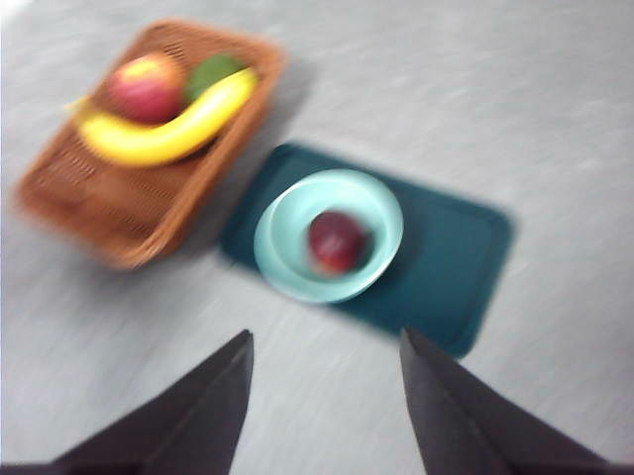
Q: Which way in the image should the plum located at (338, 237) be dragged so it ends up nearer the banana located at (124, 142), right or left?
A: left
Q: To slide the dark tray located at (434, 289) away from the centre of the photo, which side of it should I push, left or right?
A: left
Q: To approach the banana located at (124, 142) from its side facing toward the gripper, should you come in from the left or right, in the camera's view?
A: right
